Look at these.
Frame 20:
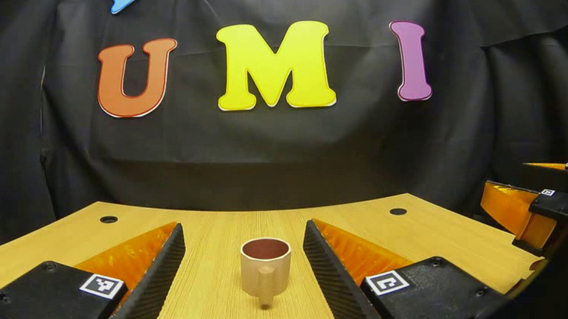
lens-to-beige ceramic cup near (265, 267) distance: 271 mm
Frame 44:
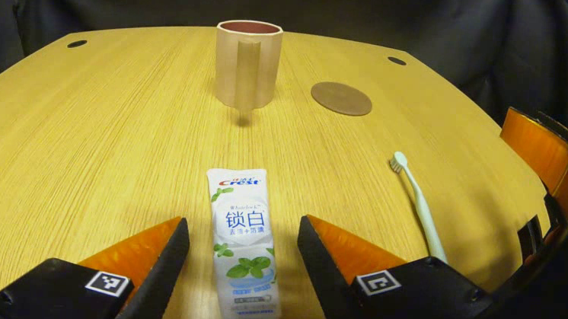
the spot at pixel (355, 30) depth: 570 mm
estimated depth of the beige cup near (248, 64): 199 mm
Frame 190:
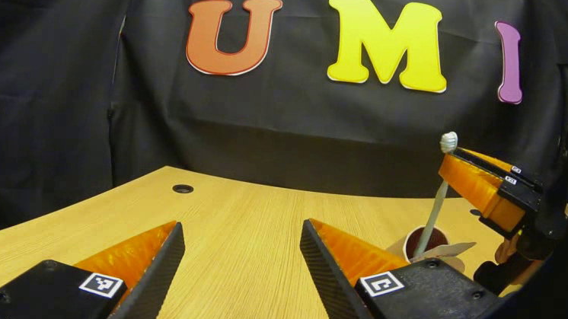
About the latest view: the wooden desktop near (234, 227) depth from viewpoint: 393 mm
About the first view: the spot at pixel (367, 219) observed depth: 572 mm
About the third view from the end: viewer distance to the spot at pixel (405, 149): 702 mm
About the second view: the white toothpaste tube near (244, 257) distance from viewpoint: 142 mm
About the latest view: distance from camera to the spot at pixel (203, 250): 313 mm
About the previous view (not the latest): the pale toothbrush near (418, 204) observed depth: 190 mm
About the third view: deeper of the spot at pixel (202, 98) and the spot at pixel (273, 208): the spot at pixel (202, 98)
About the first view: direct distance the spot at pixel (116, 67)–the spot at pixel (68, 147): 344 mm
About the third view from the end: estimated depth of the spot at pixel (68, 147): 561 mm
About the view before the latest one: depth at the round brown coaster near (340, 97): 309 mm
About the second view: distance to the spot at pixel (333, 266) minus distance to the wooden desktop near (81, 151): -66 mm
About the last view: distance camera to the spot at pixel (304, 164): 635 mm
